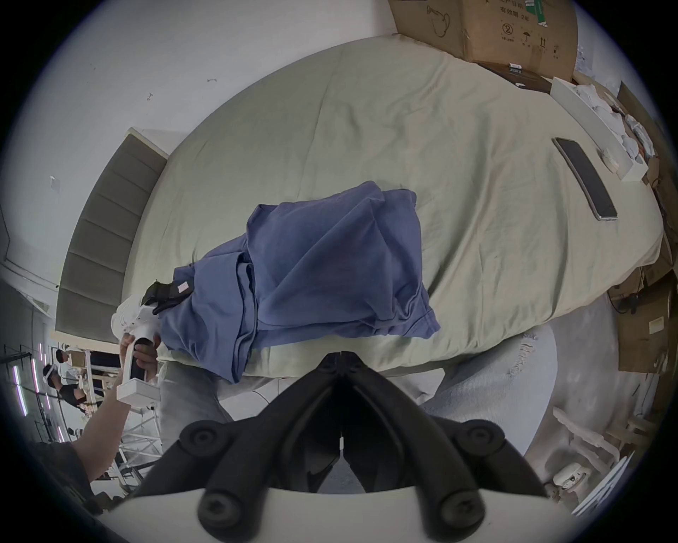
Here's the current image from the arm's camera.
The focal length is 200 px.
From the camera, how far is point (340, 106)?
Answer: Somewhere near 0.300 meters.
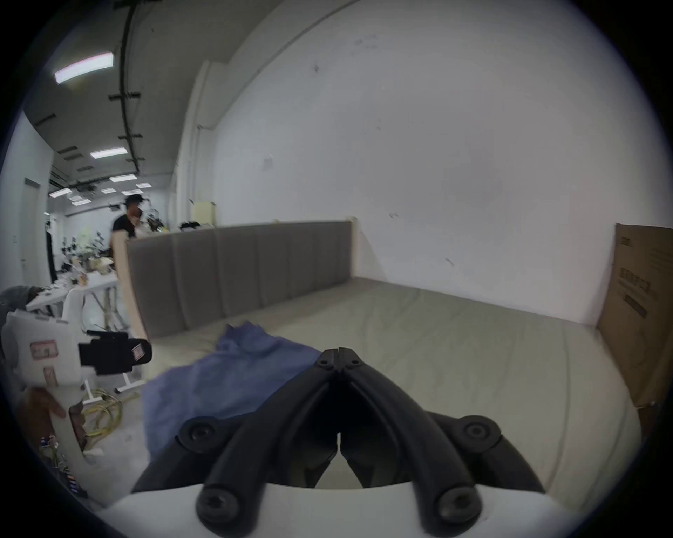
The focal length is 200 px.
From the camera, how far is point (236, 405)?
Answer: Somewhere near 0.314 meters.
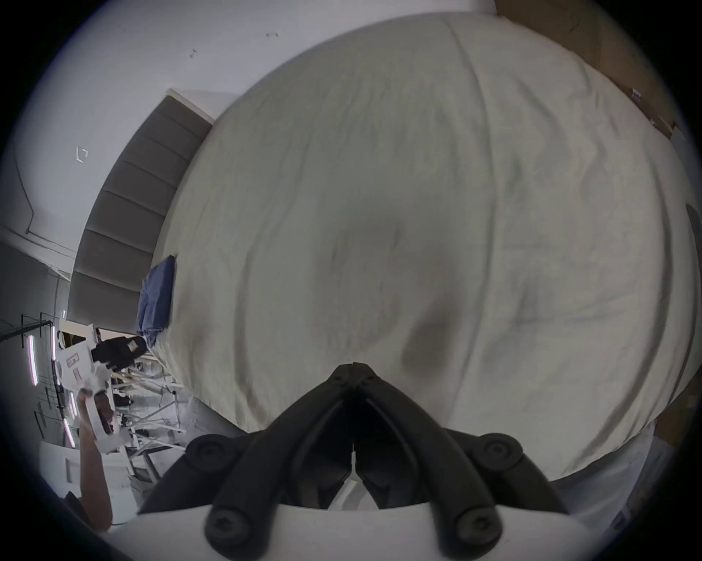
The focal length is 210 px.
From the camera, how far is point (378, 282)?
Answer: Somewhere near 0.150 meters.
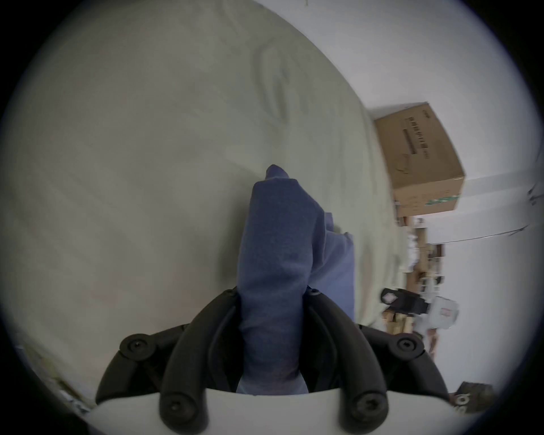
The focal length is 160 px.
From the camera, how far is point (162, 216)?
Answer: Somewhere near 0.101 meters.
